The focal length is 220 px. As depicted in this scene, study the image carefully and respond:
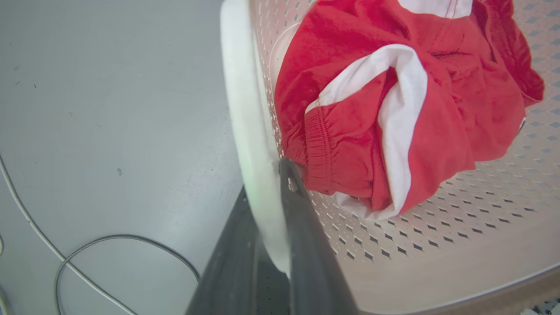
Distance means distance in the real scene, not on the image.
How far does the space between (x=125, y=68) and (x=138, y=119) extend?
0.11 m

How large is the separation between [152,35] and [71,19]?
0.17 metres

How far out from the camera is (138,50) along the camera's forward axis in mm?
404

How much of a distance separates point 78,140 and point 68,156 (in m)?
0.03

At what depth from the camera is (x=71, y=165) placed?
37.4 centimetres

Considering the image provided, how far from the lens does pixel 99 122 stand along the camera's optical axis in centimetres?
39.5

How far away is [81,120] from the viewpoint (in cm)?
39.9

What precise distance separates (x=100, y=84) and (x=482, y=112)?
1.968ft

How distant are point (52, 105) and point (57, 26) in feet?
0.51

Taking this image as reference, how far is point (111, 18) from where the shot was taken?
398 mm

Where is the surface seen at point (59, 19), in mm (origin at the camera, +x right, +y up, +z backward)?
(-429, 258, -391)

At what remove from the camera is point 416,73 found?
0.20 m

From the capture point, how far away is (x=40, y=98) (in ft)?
1.31

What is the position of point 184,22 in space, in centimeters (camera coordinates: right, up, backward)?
(-18.0, 24.5, -40.5)

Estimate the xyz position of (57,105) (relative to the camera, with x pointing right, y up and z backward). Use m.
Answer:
(-0.434, 0.090, -0.402)

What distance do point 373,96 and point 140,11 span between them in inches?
18.01

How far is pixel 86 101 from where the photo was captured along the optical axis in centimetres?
40.2

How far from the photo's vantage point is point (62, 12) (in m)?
0.39
